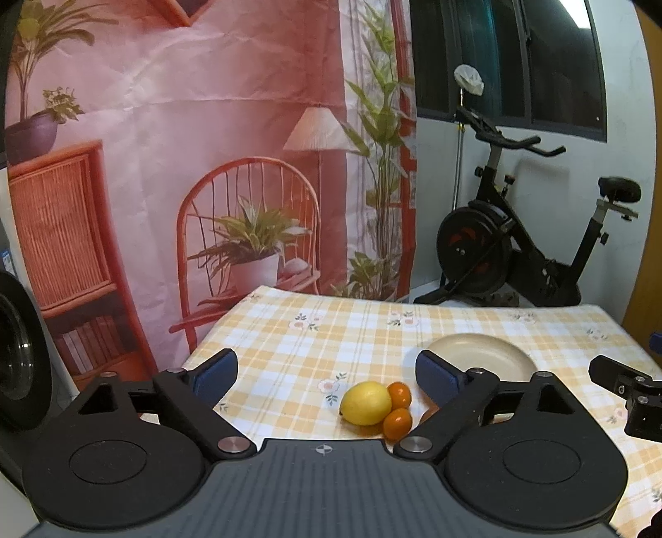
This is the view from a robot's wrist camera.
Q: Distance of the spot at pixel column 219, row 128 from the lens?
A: 58.9 cm.
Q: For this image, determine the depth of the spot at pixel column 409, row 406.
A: 37.2 cm.
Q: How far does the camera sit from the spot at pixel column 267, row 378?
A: 45.1 cm.
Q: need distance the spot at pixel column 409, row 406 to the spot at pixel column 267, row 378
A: 21.5 cm.
